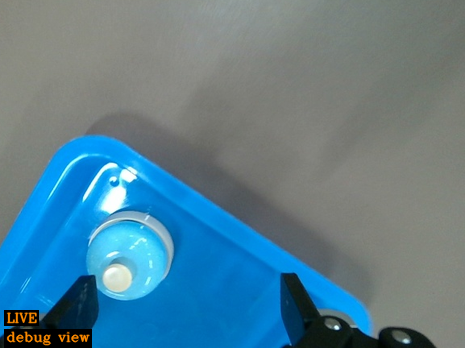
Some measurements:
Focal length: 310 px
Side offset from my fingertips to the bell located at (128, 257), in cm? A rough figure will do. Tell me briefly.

4 cm left.

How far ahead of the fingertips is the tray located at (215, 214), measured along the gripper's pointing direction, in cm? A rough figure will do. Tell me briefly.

5 cm forward.

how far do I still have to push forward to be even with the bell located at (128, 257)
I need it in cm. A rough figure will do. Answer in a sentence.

It's 5 cm.

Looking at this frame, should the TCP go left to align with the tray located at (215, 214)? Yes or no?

no

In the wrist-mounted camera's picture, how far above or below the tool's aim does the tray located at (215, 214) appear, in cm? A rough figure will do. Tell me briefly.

2 cm up.

